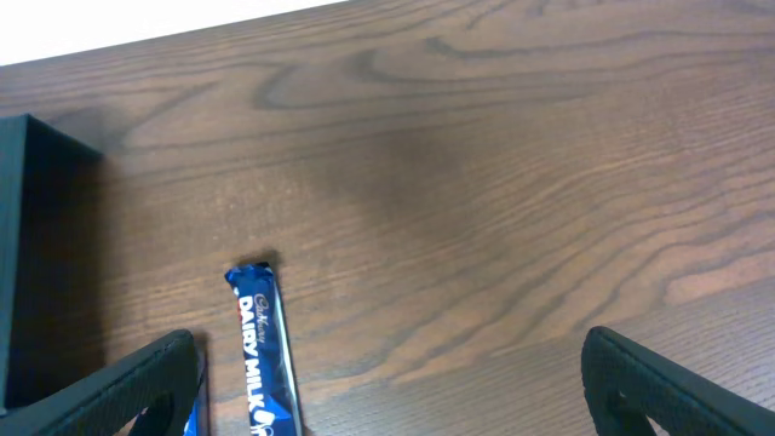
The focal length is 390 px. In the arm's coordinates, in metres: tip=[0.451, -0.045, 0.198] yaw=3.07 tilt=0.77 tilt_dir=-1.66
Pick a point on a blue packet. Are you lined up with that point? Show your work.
Blue packet: pixel (273, 399)
Where the gripper would land if lowered vertically: (381, 357)
Gap right in the image ≈ -0.071 m
Gap up in the image ≈ -0.026 m
Image right, in the arm's axes = (cos(yaw), sin(yaw)) = (cos(3.07), sin(3.07)) = (-0.997, 0.072)
Image up, in the arm's axes = (-sin(yaw), cos(yaw)) = (-0.072, -0.997)
Move = gap right * image right + gap up * image up = -0.071 * (-0.997, 0.072) + (-0.026) * (-0.072, -0.997) = (0.073, 0.021) m
Goal = tip + move = (0.451, -0.045) + (0.073, 0.021) = (0.524, -0.024) m
Length of the move = sqrt(0.073^2 + 0.021^2) = 0.076 m
Lined up (within 0.02 m)? 0.076 >= 0.02, so no
